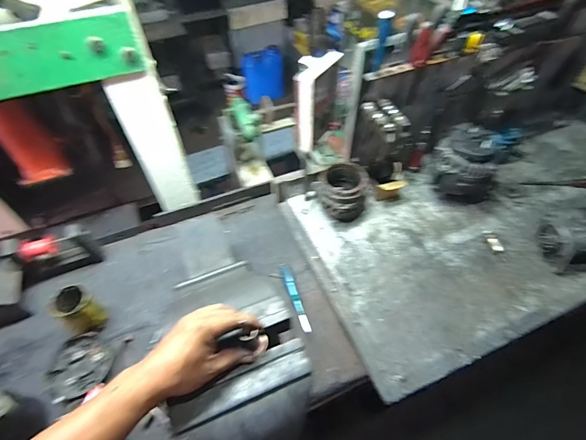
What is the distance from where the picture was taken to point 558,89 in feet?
3.581

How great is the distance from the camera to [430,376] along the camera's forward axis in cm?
67.1

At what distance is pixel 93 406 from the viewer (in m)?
0.371

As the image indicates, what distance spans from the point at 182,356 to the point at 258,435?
151 mm

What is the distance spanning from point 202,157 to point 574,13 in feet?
5.119

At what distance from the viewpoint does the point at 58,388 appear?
69.4 centimetres

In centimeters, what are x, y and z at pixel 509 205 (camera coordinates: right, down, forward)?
(62.9, -4.3, 95.2)

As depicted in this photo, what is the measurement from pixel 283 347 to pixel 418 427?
6.133 ft

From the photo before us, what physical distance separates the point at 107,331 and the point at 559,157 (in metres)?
1.435

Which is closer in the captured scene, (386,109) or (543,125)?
(386,109)

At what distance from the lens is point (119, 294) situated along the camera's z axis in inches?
32.84

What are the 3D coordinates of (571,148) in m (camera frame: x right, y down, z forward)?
(0.953, -0.244, 1.120)

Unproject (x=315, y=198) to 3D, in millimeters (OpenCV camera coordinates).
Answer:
(66, -64, 972)

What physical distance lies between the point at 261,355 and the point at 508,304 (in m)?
0.617

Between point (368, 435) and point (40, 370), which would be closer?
point (40, 370)

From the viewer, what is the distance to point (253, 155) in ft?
4.227

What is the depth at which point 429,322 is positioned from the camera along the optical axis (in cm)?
74.0

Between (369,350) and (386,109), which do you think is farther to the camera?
(386,109)

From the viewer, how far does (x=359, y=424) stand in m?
1.325

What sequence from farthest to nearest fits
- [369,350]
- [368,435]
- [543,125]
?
[368,435]
[543,125]
[369,350]

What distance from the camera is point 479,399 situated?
6.247 ft

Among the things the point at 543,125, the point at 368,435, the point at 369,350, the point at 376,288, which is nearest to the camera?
the point at 369,350

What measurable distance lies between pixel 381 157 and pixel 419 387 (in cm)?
53.7
